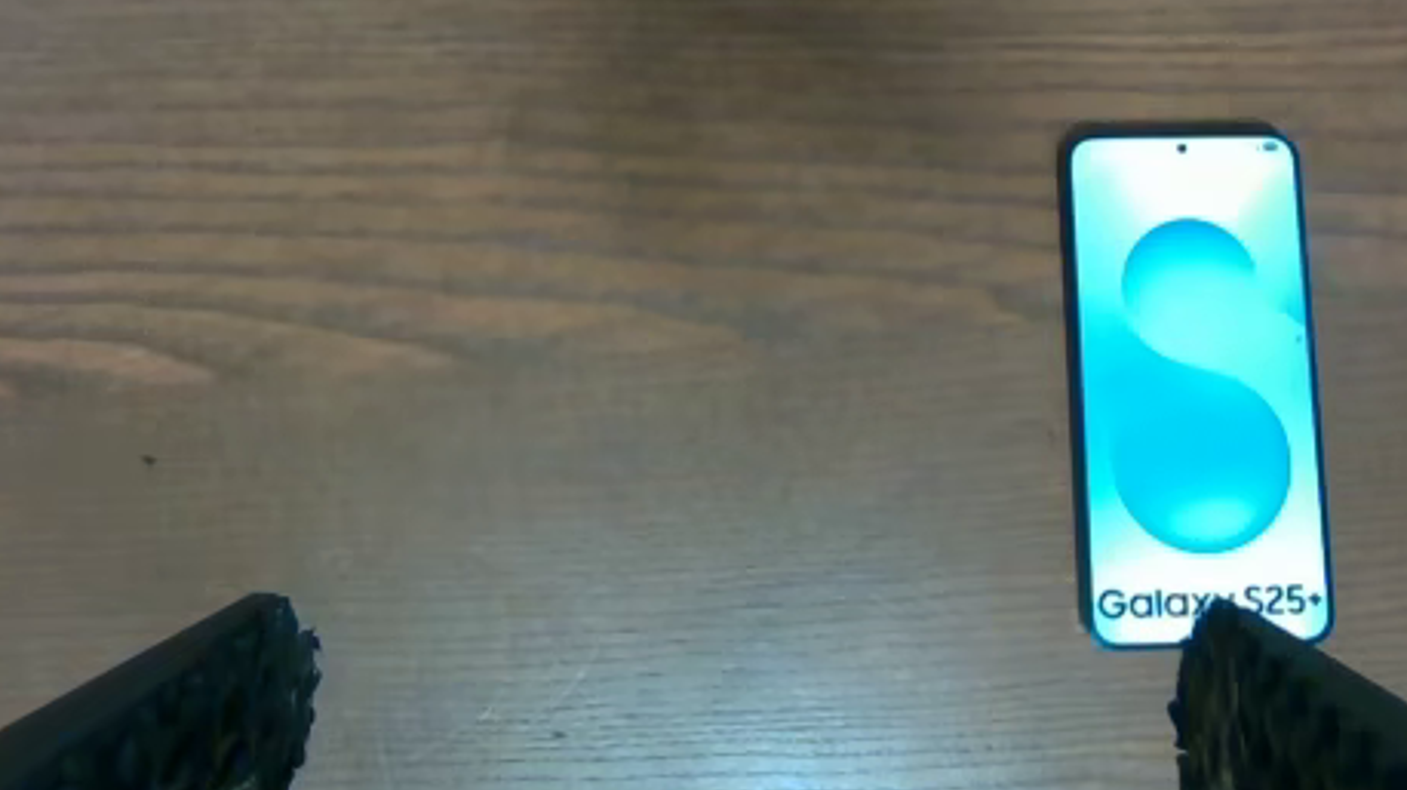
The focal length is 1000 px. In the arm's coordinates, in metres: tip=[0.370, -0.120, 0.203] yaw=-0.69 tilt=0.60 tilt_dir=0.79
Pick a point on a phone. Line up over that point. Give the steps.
Phone: at (1193, 376)
Spot straight below the gripper: (708, 514)
Gap right in the picture ≈ 0.148 m
Gap up in the picture ≈ 0.043 m
Picture right, in the arm's axes = (cos(yaw), sin(yaw)) = (cos(-0.69), sin(-0.69)) = (0.771, -0.637)
Picture up, in the arm's axes = (-sin(yaw), cos(yaw)) = (0.637, 0.771)
Move = gap right · picture right + gap up · picture up = 0.148 · (0.771, -0.637) + 0.043 · (0.637, 0.771) = (0.141, -0.061) m
New position = tip + move = (0.370, -0.120) + (0.141, -0.061) = (0.511, -0.181) m
Distance to move = √(0.141² + (-0.061)²) = 0.154 m
Already lined up (within 0.02 m)? 0.154 ≥ 0.02, so no
